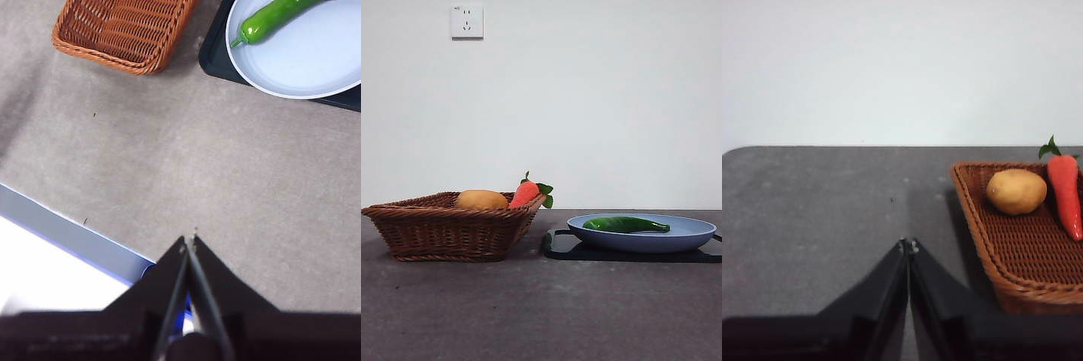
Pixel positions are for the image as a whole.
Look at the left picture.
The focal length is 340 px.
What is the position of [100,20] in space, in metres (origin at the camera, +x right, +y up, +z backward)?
(-0.122, 0.243, -0.521)

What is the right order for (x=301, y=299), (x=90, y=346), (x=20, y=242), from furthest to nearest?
(x=20, y=242), (x=301, y=299), (x=90, y=346)

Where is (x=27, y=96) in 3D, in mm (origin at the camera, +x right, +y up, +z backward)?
(-252, 140, -568)

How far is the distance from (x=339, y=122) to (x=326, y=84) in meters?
0.045

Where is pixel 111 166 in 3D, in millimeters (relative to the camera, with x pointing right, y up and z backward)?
(-95, 20, -472)

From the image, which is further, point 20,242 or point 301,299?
point 20,242

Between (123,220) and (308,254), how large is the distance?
0.752ft

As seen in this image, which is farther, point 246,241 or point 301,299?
point 246,241

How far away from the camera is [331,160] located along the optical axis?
366mm

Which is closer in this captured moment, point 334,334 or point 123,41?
point 334,334

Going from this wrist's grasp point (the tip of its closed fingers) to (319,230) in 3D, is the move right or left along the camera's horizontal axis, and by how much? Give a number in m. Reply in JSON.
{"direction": "right", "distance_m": 0.142}

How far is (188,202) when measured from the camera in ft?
1.368

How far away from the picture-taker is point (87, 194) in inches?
18.78

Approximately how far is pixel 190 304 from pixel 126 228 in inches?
13.03

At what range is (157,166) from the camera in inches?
17.50

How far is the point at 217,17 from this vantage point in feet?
1.497

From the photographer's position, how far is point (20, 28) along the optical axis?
61.5cm

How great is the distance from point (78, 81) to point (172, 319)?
0.508 meters

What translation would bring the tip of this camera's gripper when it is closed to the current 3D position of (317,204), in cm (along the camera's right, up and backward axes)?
(14.3, 0.4, -23.7)

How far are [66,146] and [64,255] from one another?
0.181 m

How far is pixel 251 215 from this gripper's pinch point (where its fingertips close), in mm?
273

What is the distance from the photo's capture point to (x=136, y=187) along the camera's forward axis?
449 millimetres

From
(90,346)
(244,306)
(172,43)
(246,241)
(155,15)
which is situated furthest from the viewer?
(155,15)

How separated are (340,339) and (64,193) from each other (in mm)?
478

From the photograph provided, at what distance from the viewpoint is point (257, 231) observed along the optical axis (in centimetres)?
37.8

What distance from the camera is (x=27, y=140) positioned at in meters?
0.544

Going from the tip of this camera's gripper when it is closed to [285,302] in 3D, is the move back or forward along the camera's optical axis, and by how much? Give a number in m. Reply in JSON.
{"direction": "forward", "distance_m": 0.228}
